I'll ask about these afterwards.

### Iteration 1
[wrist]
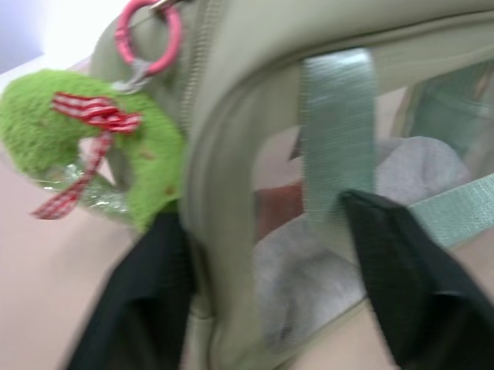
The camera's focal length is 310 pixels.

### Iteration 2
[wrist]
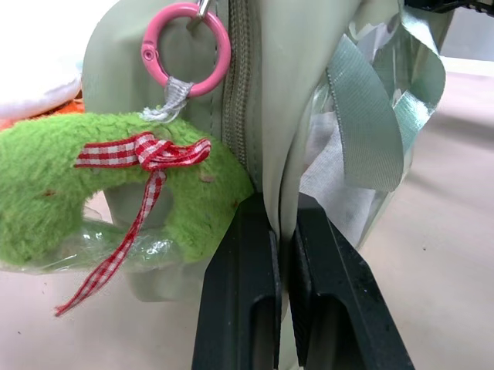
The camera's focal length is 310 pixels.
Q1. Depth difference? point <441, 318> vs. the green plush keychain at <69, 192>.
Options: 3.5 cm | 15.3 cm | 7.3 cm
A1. 7.3 cm

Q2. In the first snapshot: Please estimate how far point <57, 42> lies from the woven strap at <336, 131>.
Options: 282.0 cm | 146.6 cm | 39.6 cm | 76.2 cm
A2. 76.2 cm

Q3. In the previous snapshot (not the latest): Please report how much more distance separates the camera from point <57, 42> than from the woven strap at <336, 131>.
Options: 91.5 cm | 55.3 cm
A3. 55.3 cm

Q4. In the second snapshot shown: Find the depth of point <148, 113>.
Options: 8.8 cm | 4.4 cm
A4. 8.8 cm

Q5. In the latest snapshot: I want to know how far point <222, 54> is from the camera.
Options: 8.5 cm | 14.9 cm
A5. 8.5 cm

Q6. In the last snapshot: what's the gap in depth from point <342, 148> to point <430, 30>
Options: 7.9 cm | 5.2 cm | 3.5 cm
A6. 7.9 cm

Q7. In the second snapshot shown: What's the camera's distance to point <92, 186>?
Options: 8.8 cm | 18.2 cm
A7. 8.8 cm

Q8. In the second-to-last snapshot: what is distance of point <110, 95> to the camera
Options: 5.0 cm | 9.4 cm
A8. 9.4 cm

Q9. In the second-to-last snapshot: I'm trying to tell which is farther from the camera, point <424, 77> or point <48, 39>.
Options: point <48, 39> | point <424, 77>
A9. point <48, 39>

